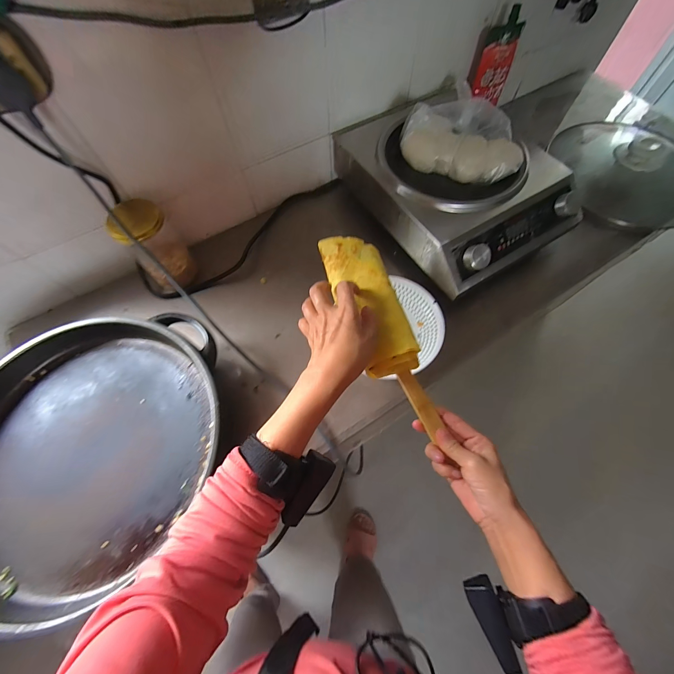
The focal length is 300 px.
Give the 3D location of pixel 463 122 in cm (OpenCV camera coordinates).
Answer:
(24.9, -42.1, 58.6)

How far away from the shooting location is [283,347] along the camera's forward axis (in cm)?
54.7

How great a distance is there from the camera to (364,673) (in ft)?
1.12

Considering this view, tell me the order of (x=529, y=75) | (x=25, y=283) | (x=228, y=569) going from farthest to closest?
(x=529, y=75) > (x=25, y=283) > (x=228, y=569)

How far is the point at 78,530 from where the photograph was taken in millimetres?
375

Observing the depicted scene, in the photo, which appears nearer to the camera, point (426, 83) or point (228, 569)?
point (228, 569)

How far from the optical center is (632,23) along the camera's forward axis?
58.08 inches

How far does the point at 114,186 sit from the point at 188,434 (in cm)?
41.4

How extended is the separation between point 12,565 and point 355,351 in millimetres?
493

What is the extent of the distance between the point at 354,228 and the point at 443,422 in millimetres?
457

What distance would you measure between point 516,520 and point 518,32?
0.88m

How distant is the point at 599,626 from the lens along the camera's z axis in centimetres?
25.4

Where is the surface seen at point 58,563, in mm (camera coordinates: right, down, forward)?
(-338, 275, 361)

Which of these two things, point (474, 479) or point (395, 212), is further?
point (395, 212)

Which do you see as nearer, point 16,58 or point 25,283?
point 16,58

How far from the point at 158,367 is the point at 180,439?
0.12 meters

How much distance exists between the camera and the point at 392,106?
25.26 inches

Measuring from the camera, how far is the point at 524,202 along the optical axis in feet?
1.70

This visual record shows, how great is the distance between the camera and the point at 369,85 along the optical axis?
57.8 cm

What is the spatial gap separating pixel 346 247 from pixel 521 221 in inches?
13.24

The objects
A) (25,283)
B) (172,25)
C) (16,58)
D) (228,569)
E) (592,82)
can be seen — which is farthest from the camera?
(592,82)

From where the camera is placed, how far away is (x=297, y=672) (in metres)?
0.33

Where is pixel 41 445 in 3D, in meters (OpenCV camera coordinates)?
(-0.417, 0.152, 0.420)
